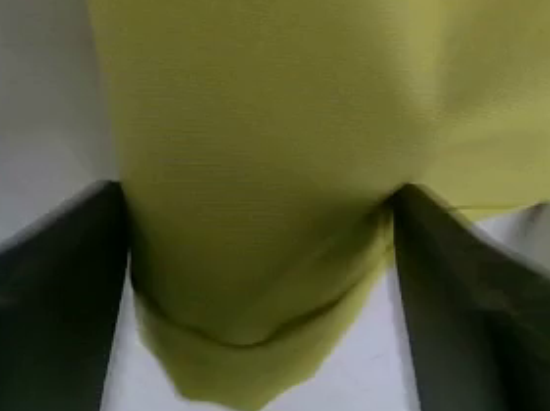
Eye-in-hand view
**Question:** How big is the depth gap between the point at x=67, y=89 and the point at x=247, y=89? In centimetres, please. Digits only.
**Answer:** 2.9

